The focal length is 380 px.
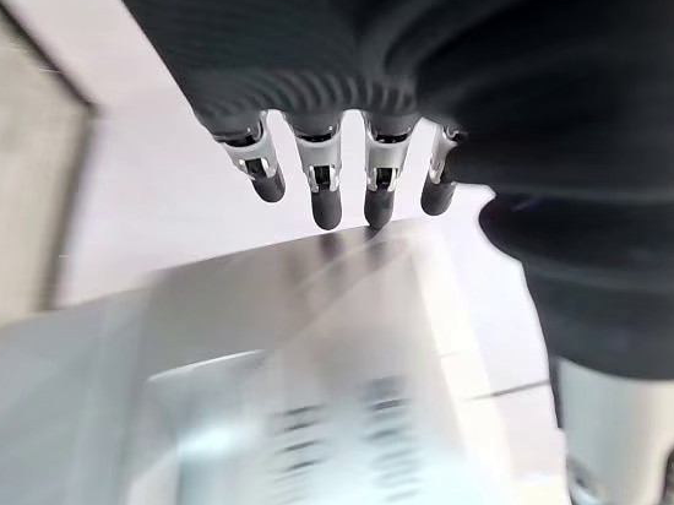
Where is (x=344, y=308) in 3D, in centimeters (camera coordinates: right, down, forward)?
(0.3, 2.4, 16.0)

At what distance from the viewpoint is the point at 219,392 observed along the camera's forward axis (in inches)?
5.92

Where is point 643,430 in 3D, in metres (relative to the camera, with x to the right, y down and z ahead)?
(0.061, 0.035, 0.070)

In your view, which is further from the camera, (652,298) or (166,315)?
(166,315)

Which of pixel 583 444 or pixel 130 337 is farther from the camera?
pixel 130 337

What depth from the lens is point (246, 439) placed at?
0.463ft

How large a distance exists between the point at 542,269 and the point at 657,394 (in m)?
0.034

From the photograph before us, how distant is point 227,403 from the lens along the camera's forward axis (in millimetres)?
148

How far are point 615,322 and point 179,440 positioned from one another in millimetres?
149

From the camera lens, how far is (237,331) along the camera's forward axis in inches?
6.28

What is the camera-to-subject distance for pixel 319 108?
0.097 m

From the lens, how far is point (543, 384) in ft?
1.969

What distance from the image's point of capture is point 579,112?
0.047 metres

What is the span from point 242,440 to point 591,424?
115mm

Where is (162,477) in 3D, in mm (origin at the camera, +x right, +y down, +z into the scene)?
(-64, 83, 142)

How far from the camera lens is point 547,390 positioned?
0.595m

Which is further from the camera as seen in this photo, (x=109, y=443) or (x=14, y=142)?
(x=14, y=142)

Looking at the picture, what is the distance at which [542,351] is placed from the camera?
0.624 meters

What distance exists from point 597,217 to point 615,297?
2.4cm

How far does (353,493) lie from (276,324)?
69mm

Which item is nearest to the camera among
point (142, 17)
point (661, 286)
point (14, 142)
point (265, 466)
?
point (661, 286)

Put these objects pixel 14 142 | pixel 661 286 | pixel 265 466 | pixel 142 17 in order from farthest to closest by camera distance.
pixel 14 142, pixel 265 466, pixel 142 17, pixel 661 286

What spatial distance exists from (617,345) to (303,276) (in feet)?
0.394
